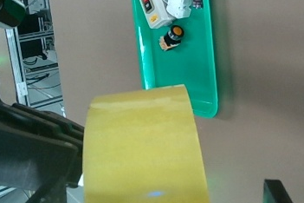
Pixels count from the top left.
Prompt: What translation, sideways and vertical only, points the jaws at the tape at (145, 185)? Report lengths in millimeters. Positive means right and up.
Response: -10, +6

